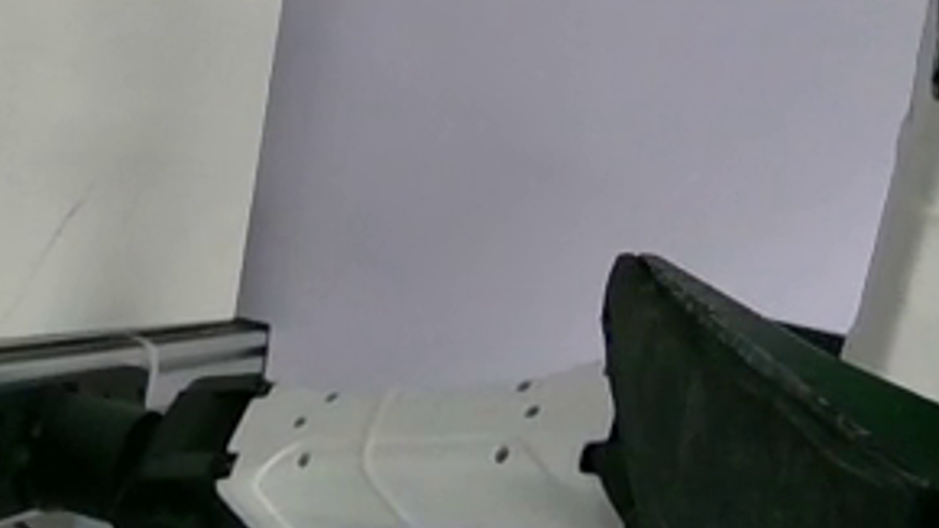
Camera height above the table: 0.38 m
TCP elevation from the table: 0.32 m
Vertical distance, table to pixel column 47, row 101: 0.00 m
